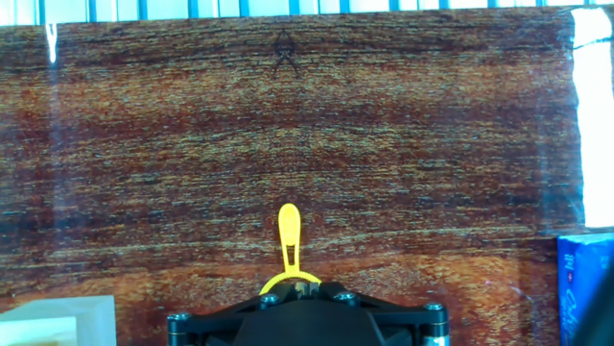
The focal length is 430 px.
Operator: What distance is the surface at (456, 149) from the camera at?
A) 26.5in
B) 13.3in
Robot: B) 13.3in
Operator: What distance is the surface at (397, 37) from the camera at?
A) 3.7in
B) 13.3in
C) 7.0in
Robot: B) 13.3in
Operator: What distance is the surface at (463, 89) from the camera at?
A) 24.8in
B) 13.3in
C) 46.1in
D) 7.2in
Robot: B) 13.3in
Operator: What distance is the surface at (564, 193) from the camera at?
A) 13.3in
B) 18.9in
C) 38.0in
D) 26.8in
Robot: A) 13.3in
Operator: What distance is the surface at (571, 84) from the camera at?
A) 7.0in
B) 13.4in
C) 49.0in
D) 25.6in
Robot: B) 13.4in
Operator: What distance is the surface at (524, 203) from the camera at?
A) 13.3in
B) 25.9in
Robot: A) 13.3in
Operator: I'd like to know the distance between the surface at (456, 149) and the surface at (397, 37).
A) 3.8in
B) 2.0in
C) 7.3in
D) 13.8in
Robot: A) 3.8in
Operator: For this image, determine the depth of the surface at (396, 120).
A) 6.8in
B) 13.2in
C) 1.8in
D) 3.4in
Robot: B) 13.2in
